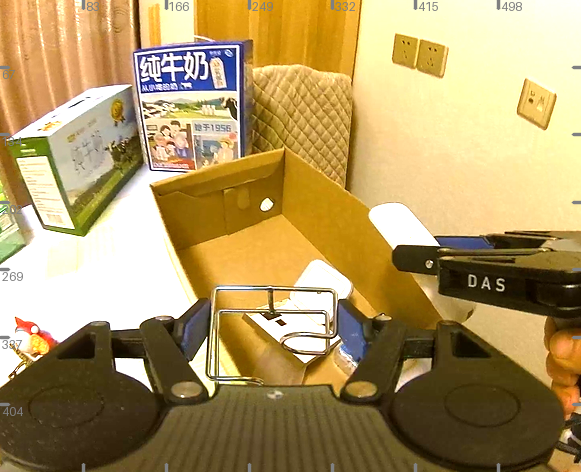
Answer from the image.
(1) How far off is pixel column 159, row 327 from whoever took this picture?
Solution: around 0.090 m
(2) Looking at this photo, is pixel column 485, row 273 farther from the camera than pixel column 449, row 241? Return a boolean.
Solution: false
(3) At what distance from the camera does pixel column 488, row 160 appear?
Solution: around 0.592 m
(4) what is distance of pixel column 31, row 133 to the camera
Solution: around 0.320 m
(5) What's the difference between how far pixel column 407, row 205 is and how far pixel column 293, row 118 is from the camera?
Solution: around 0.132 m
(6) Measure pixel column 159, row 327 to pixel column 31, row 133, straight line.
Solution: around 0.477 m
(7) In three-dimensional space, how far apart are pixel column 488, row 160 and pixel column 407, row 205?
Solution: around 0.311 m
